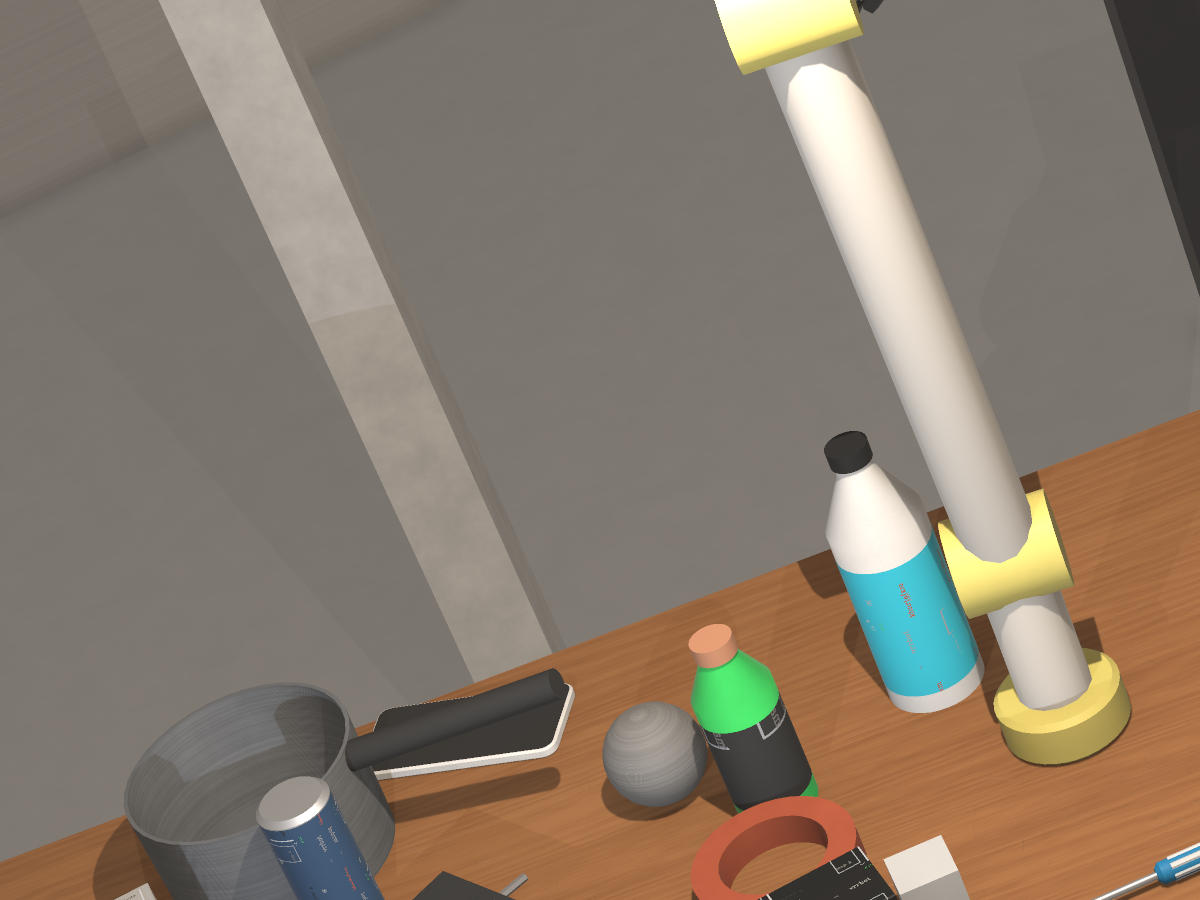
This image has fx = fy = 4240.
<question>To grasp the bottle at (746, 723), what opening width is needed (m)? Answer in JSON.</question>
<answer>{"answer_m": 0.06}</answer>
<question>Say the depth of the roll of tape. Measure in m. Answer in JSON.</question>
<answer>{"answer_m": 2.83}</answer>
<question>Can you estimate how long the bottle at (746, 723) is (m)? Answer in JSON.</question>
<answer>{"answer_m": 0.13}</answer>
